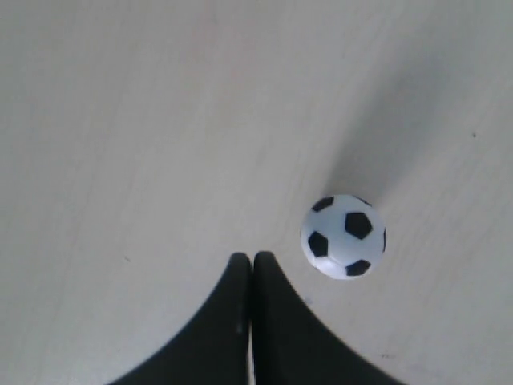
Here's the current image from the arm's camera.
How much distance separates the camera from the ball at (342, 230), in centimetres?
Roughly 15.2 centimetres.

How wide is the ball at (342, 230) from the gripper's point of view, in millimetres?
About 33 millimetres across.

